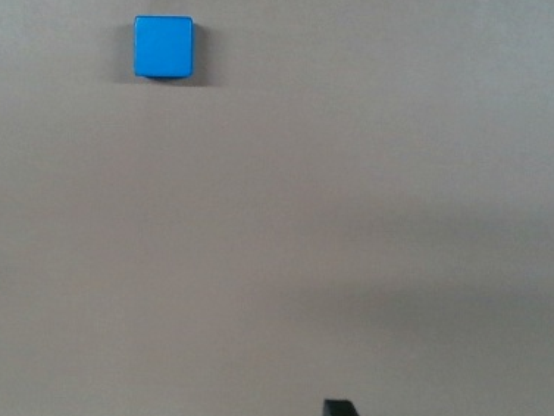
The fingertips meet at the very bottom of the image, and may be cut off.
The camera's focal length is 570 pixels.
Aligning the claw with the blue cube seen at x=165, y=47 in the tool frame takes 15 mm left and 154 mm up.
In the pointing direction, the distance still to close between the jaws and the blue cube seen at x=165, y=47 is 333 mm.
